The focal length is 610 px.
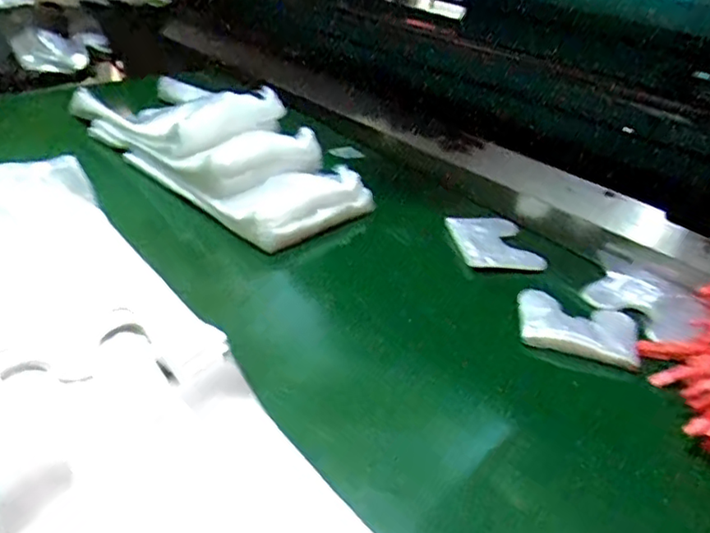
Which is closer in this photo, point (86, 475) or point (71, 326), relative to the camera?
point (86, 475)

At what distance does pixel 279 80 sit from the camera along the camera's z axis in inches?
51.27

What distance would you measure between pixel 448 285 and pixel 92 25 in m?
0.961

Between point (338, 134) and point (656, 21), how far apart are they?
0.613 metres

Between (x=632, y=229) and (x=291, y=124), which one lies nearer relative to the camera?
(x=632, y=229)

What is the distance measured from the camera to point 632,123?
765 mm

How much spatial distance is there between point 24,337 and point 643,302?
646 mm

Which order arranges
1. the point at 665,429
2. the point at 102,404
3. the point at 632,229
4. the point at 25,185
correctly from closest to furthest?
1. the point at 102,404
2. the point at 665,429
3. the point at 25,185
4. the point at 632,229

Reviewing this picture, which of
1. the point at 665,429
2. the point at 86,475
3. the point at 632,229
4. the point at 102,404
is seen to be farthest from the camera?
the point at 632,229

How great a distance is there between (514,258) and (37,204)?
0.547m

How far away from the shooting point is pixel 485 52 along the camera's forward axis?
91.2cm

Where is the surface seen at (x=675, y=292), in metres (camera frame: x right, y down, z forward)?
(0.365, 0.029, 0.689)

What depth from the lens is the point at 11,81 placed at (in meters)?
1.171

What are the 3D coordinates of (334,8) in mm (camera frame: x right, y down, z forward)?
(-38, -467, 1097)

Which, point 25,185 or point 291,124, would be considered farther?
point 291,124

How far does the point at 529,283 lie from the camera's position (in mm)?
724

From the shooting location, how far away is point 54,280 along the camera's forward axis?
23.62 inches

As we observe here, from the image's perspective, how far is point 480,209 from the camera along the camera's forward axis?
36.54 inches

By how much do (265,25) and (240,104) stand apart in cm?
45.2

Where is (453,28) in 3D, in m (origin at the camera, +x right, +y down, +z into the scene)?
(0.150, -0.364, 0.927)

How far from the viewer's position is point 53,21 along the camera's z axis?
3.879 ft

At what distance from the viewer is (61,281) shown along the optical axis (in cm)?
59.9

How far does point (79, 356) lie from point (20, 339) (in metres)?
0.057
